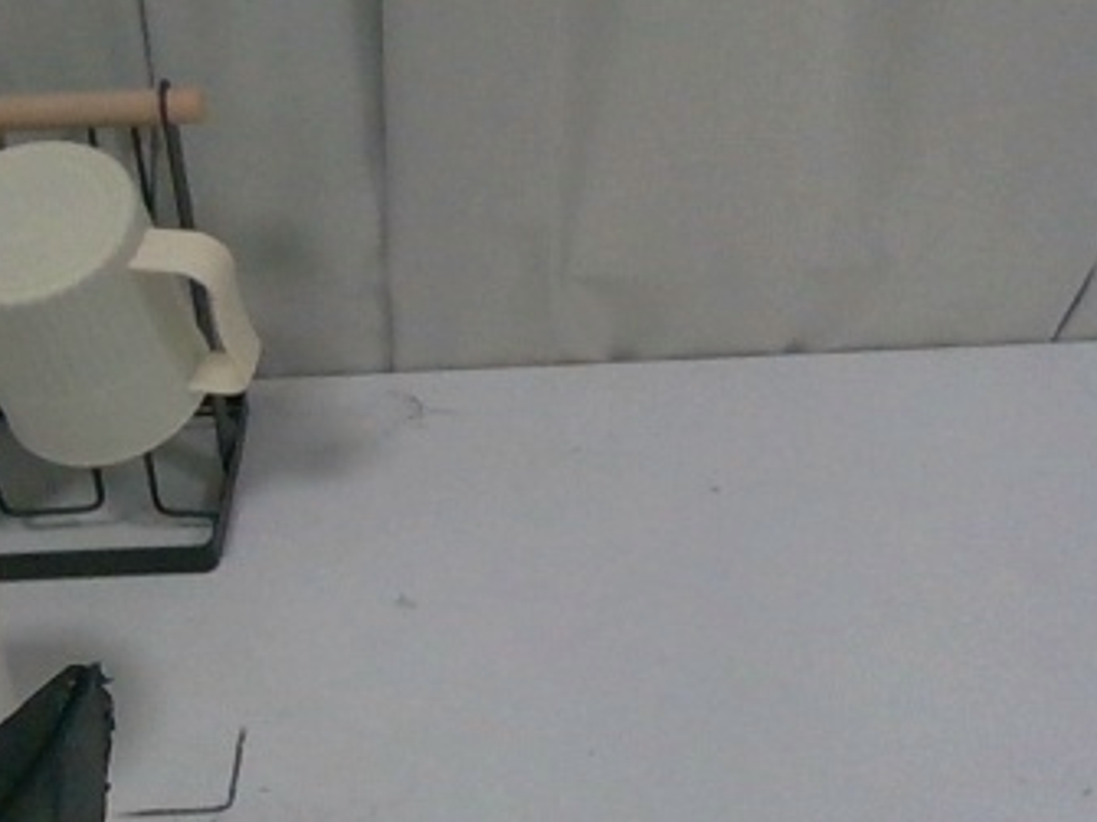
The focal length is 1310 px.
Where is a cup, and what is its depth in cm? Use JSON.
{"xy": [47, 266], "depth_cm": 41.9}
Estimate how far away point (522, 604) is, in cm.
50.1
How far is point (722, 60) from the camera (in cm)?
55.5
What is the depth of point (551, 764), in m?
0.430
